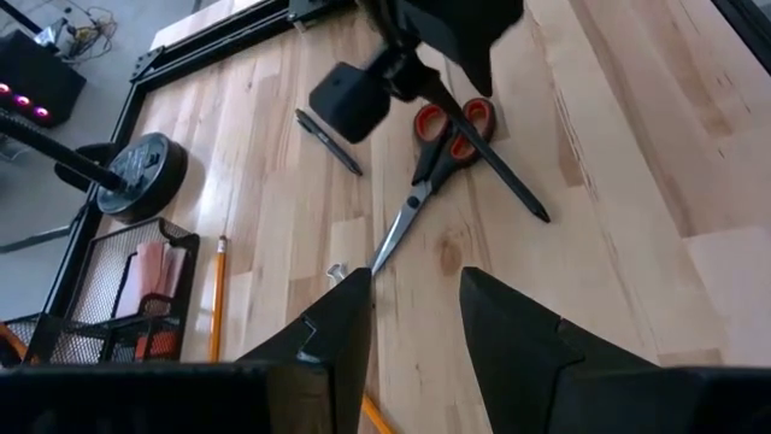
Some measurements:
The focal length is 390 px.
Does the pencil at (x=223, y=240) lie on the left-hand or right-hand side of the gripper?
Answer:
Left
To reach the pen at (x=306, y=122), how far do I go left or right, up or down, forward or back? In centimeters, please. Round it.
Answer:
Left by 11 centimeters, up by 1 centimeter, forward by 36 centimeters
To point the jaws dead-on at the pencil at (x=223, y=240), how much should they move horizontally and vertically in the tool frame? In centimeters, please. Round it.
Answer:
Left by 19 centimeters, down by 11 centimeters
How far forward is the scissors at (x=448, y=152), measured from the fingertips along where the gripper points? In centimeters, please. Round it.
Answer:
26 centimeters
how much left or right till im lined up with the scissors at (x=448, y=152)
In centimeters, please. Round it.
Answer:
Right by 4 centimeters
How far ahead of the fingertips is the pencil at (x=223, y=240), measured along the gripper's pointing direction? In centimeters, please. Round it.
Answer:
29 centimeters
